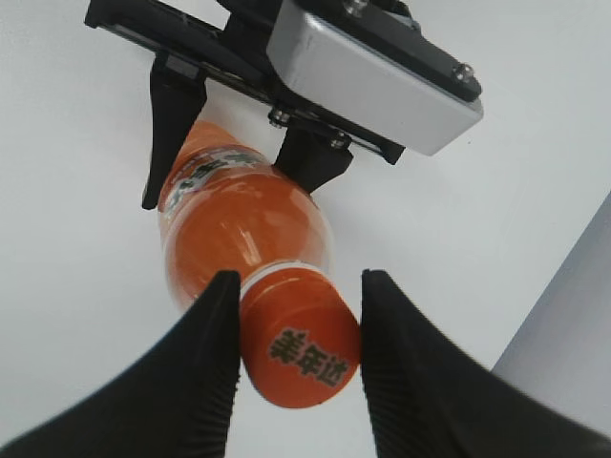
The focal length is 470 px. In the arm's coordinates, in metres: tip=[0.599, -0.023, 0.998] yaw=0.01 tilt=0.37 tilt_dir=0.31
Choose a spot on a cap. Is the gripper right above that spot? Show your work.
Cap: pixel (301, 349)
Spot straight below the gripper: (303, 309)
Error right in the image ≈ -0.007 m
Error up in the image ≈ 0.000 m
Image right, in the arm's axes = (cos(yaw), sin(yaw)) = (cos(0.01), sin(0.01)) = (1.000, 0.010)
Image up, in the arm's axes = (-sin(yaw), cos(yaw)) = (-0.010, 1.000)
Move = error right × image right + error up × image up = -0.007 × (1.000, 0.010) + 0.000 × (-0.010, 1.000) = (-0.007, 0.000) m
New position = tip + move = (0.599, -0.023) + (-0.007, 0.000) = (0.592, -0.023) m
Length of the move = √((-0.007)² + 0.000²) = 0.007 m
Lined up (within 0.02 m)? 0.007 < 0.02, so yes
